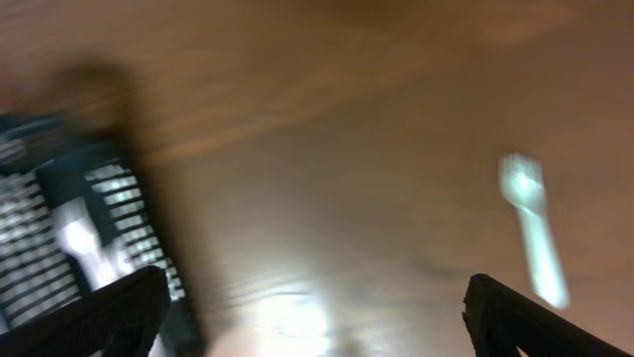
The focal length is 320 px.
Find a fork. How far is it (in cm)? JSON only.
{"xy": [520, 168], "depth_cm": 33.1}
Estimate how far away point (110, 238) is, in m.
0.345
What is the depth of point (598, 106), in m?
0.324
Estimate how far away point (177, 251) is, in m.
0.346
